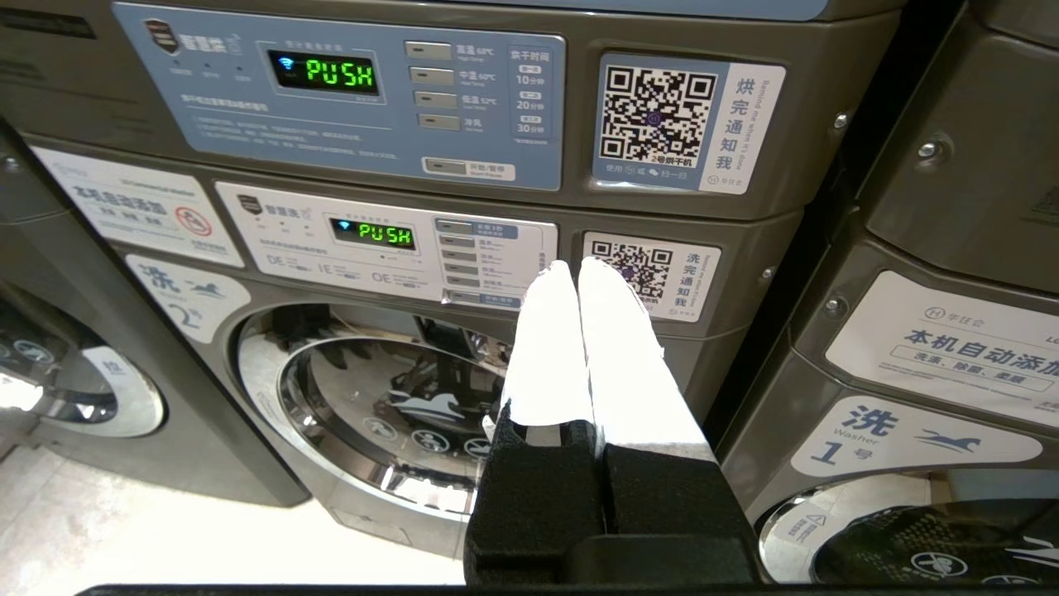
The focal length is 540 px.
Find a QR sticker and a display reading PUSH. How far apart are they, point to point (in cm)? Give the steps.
QR sticker: pixel (656, 100), depth: about 31.1 cm
Display reading PUSH: pixel (307, 71), depth: about 33.4 cm
Gap in the image plane: about 21.4 cm
Depth gap = 33.4 - 31.1 = 2.3 cm
Total distance = sqrt(gap in the image plane^2 + depth gap^2) = sqrt(21.4^2 + 2.3^2) = 21.5 cm
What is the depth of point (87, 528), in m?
1.182
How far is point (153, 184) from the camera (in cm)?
44.8
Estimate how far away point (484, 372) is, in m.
0.588
